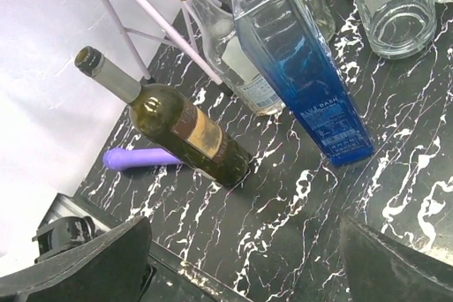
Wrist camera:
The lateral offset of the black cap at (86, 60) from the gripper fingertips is 17 centimeters left.
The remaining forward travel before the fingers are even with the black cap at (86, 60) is 24 centimeters.
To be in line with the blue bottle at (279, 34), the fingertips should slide 3 centimeters right.
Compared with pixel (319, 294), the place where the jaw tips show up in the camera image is higher.
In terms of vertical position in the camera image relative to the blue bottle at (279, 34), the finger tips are further down.
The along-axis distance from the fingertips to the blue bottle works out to 20 centimeters.
